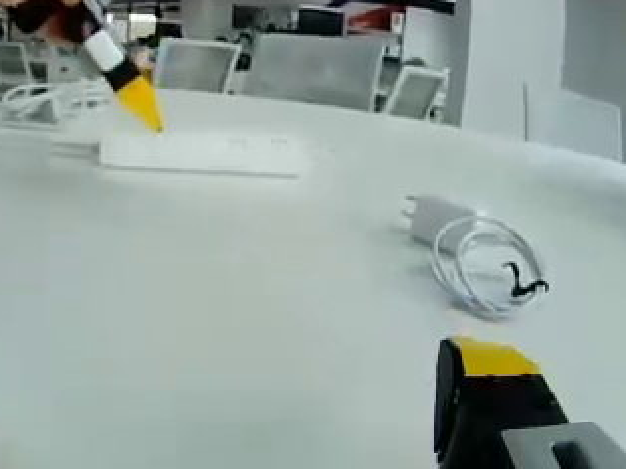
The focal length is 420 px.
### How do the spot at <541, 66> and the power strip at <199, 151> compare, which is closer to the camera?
The power strip at <199, 151> is nearer.

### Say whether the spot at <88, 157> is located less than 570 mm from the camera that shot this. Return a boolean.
true

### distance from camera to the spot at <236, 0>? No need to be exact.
About 4502 mm from the camera.

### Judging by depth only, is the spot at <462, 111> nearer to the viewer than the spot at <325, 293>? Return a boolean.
false

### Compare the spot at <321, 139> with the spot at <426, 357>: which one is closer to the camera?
Pretty sure it's the spot at <426, 357>.

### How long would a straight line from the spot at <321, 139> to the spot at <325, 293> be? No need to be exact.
Estimated: 438 mm.

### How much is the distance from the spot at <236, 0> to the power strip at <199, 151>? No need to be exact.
5028 mm

